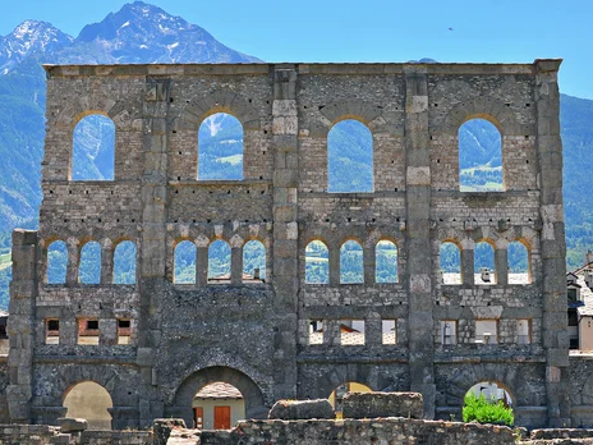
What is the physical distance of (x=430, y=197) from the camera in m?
41.6

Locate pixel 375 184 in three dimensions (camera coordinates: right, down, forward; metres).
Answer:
(2.91, -1.39, 42.27)

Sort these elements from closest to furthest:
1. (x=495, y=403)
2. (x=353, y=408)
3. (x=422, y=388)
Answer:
(x=353, y=408), (x=422, y=388), (x=495, y=403)

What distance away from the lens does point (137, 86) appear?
42941 millimetres

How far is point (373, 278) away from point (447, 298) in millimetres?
2768

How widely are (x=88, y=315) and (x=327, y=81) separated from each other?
12.3 m

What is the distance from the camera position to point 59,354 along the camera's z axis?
41142mm

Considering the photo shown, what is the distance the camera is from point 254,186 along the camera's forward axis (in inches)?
1644

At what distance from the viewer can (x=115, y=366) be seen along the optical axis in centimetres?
4089

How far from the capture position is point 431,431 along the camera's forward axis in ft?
87.5

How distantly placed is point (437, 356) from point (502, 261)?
4.32m

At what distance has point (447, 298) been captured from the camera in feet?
135

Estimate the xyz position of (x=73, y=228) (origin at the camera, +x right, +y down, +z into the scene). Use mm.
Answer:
(-8199, 211, 41990)

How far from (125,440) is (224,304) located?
29.5 feet

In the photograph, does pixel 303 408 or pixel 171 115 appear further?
pixel 171 115

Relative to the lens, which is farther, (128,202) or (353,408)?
(128,202)

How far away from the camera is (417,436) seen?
1046 inches

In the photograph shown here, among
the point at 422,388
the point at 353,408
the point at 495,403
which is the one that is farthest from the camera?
the point at 495,403

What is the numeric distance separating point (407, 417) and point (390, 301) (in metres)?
13.8

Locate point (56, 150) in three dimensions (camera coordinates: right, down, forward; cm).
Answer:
(-893, -269, 4261)

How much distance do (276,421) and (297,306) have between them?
13.9 meters

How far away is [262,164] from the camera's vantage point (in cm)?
4189

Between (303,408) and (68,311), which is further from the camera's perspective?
(68,311)
